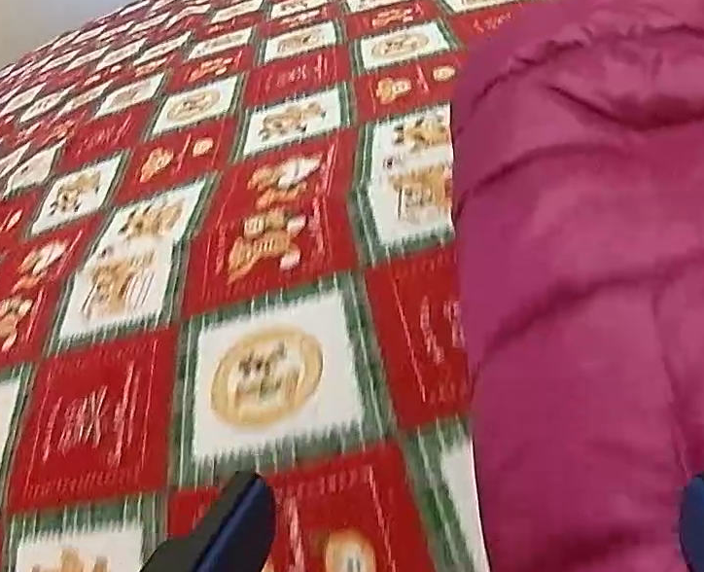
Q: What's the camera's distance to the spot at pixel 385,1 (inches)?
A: approx. 24.2 in
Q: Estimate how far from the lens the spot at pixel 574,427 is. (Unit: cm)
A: approx. 12.7 cm
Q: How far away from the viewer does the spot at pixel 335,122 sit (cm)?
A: approx. 41.1 cm
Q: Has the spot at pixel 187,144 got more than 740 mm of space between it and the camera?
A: no
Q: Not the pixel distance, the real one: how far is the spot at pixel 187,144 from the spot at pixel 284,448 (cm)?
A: approx. 31.3 cm
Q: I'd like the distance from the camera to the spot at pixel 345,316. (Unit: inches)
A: approx. 10.1 in
